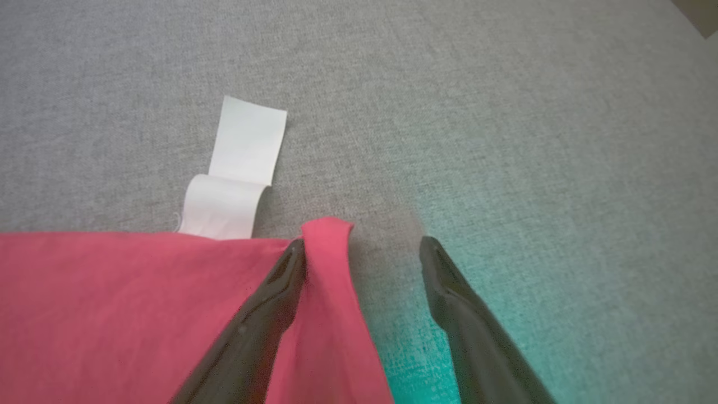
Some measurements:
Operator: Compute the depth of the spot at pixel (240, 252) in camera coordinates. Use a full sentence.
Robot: The spot at pixel (240, 252) sits 9.9 cm from the camera.
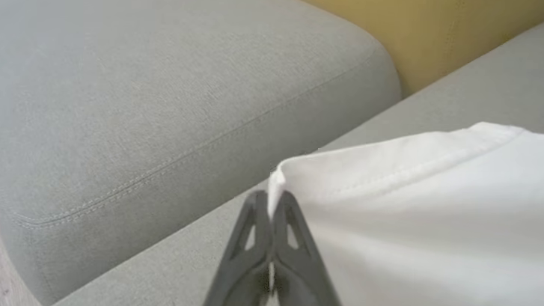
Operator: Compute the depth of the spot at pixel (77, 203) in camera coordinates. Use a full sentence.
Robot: The spot at pixel (77, 203) sits 36.7 cm from the camera.
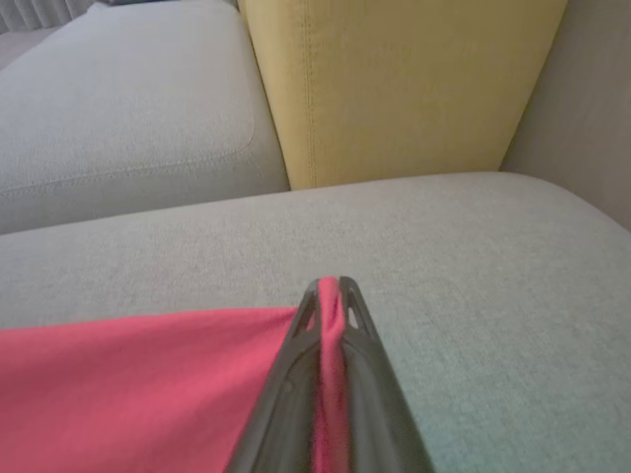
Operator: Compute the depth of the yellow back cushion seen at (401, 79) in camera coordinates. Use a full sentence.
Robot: The yellow back cushion seen at (401, 79) sits 34.6 cm from the camera.
